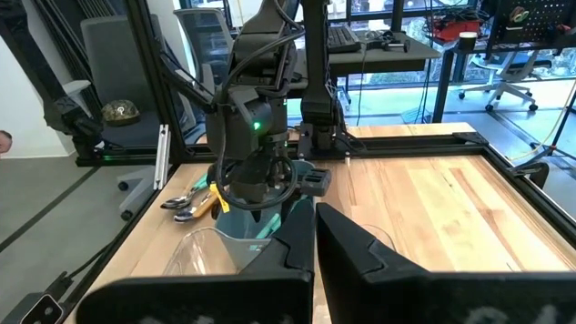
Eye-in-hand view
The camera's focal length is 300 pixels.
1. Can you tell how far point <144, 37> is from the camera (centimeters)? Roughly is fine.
Its depth is about 59 cm.
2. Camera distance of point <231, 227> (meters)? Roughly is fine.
Somewhere near 0.47 m.
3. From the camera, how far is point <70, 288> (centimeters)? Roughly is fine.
That's 45 cm.
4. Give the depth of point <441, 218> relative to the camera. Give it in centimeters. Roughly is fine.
Around 51 cm.
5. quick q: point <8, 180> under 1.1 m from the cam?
no
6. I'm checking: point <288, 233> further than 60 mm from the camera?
yes
